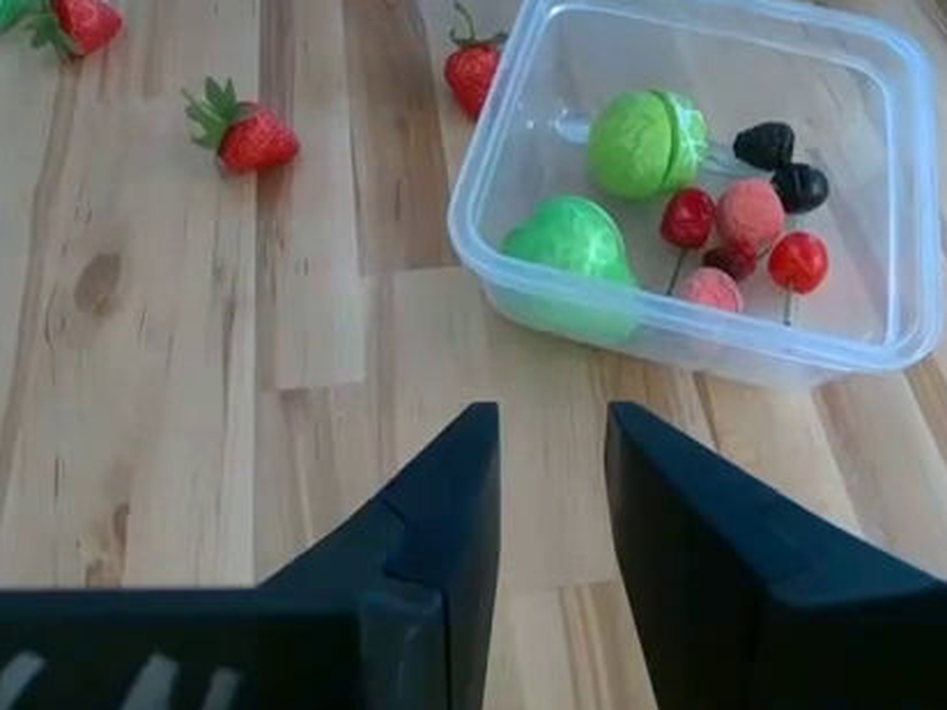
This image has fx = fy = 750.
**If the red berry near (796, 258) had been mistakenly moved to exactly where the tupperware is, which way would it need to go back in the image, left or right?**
Right.

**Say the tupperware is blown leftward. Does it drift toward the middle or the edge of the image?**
The middle.

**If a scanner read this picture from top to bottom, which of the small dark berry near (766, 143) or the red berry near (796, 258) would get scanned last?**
The red berry.

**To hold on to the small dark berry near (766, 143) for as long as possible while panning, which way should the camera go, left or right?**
Right.

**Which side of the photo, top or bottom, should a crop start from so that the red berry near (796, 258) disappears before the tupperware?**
Bottom.

